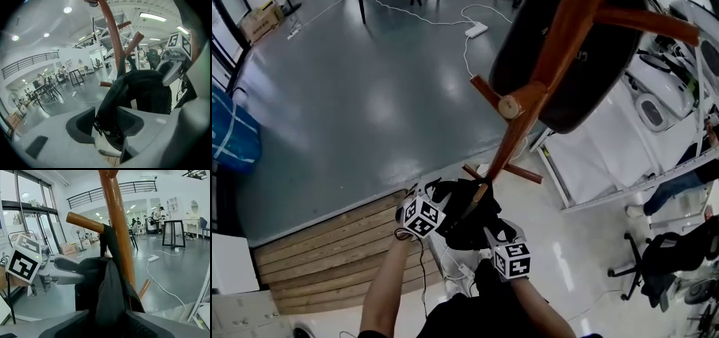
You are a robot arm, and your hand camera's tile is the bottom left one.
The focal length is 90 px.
Q: So how far away from us is the point at (57, 296) in this picture?
Options: 1.3 m | 4.6 m | 2.4 m
A: 1.3 m
Q: What's the depth to the point at (75, 200)?
Options: 1.6 m | 8.9 m | 2.8 m | 5.0 m
A: 5.0 m
Q: What's the camera's distance to the point at (87, 202)?
Options: 2.6 m | 5.0 m
A: 5.0 m
Q: The point at (179, 214) — depth?
Options: 3.4 m | 1.6 m
A: 3.4 m
